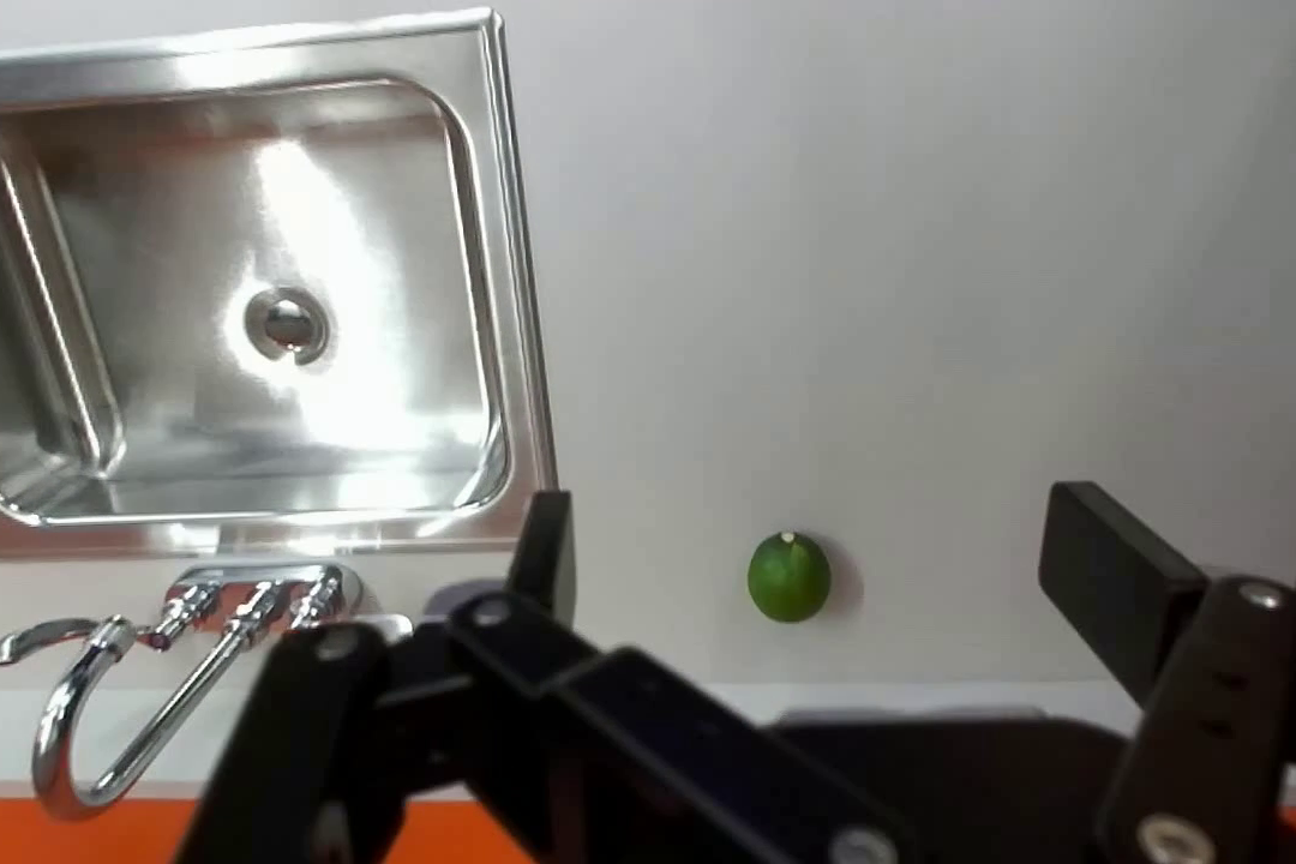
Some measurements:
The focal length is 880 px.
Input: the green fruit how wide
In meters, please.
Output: around 0.061 m
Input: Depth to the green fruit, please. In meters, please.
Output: around 0.611 m
